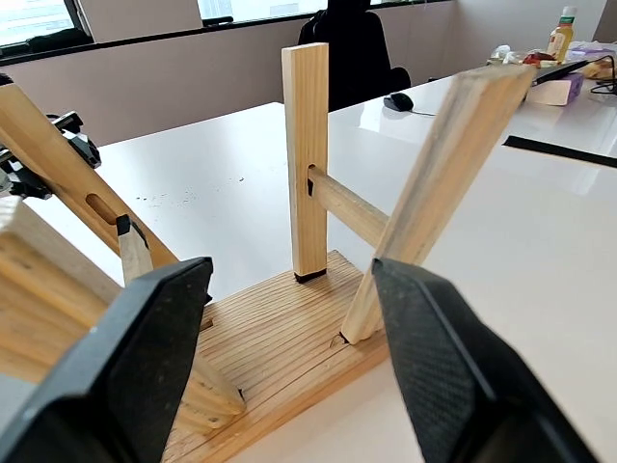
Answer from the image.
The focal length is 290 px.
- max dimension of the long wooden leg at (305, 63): 20.3 centimetres
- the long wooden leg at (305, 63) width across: 3.2 centimetres
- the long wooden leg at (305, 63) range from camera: 20.4 centimetres
